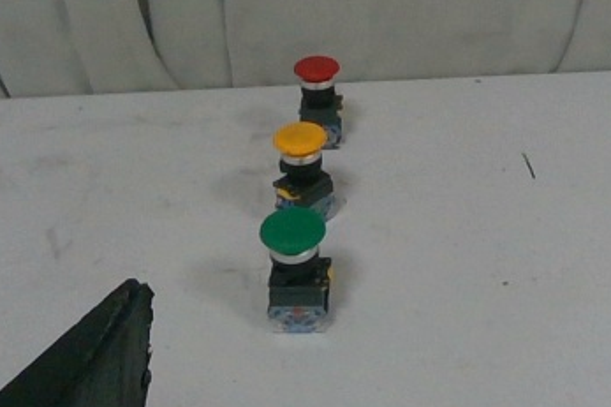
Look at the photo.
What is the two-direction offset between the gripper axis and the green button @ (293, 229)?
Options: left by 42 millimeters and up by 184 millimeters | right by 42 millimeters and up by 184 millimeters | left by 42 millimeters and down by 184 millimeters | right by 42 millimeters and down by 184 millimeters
left by 42 millimeters and down by 184 millimeters
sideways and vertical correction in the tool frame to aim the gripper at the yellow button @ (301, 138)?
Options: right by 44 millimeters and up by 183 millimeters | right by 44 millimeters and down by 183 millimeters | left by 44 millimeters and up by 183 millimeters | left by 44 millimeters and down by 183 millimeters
left by 44 millimeters and down by 183 millimeters
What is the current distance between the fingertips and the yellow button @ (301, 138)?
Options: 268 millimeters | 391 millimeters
391 millimeters
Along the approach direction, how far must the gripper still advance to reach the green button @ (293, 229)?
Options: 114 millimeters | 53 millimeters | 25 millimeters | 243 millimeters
243 millimeters
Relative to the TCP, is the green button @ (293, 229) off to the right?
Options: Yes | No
No
